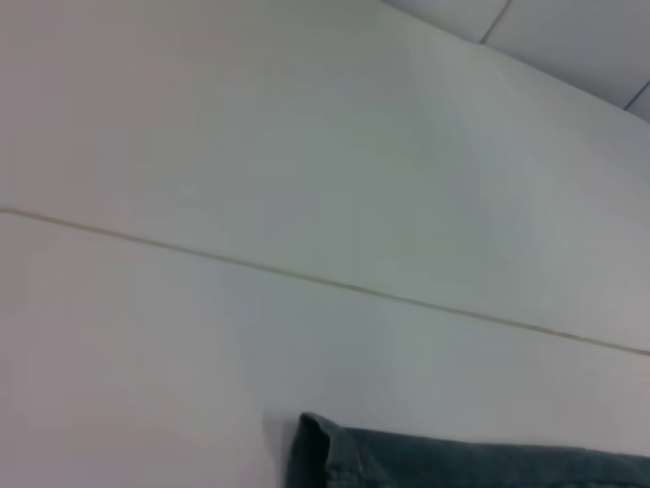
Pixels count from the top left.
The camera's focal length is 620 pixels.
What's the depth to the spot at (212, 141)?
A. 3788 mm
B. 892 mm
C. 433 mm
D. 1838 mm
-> C. 433 mm
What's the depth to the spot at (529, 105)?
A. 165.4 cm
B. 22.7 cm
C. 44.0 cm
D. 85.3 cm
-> D. 85.3 cm
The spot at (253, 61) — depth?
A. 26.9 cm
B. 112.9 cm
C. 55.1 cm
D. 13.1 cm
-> C. 55.1 cm
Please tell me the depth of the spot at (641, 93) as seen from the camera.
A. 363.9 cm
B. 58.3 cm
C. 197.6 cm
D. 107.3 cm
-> D. 107.3 cm
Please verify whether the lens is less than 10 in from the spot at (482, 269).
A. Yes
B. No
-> B. No
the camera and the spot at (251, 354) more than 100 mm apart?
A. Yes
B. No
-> A. Yes
